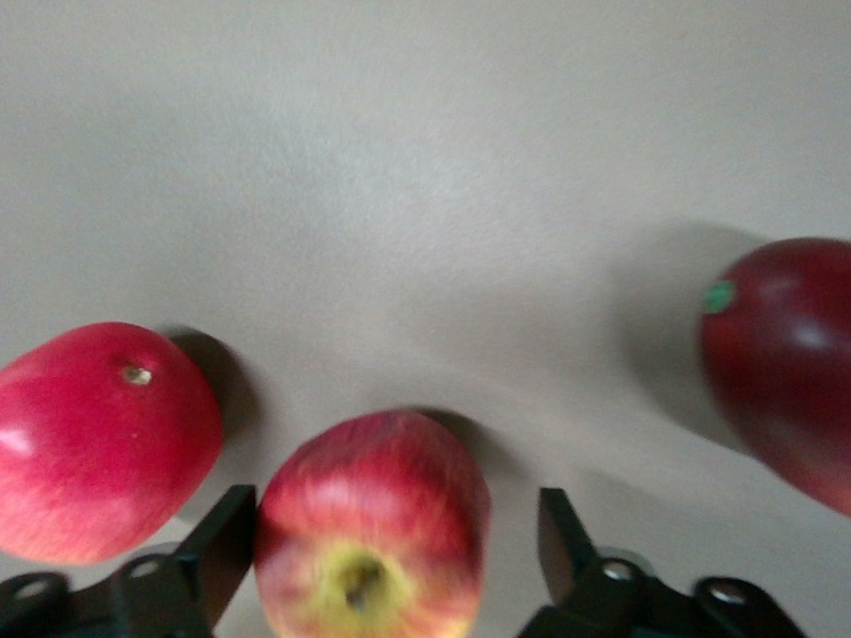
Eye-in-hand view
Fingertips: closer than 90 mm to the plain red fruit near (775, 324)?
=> No.
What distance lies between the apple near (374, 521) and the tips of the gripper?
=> 0.039 m.
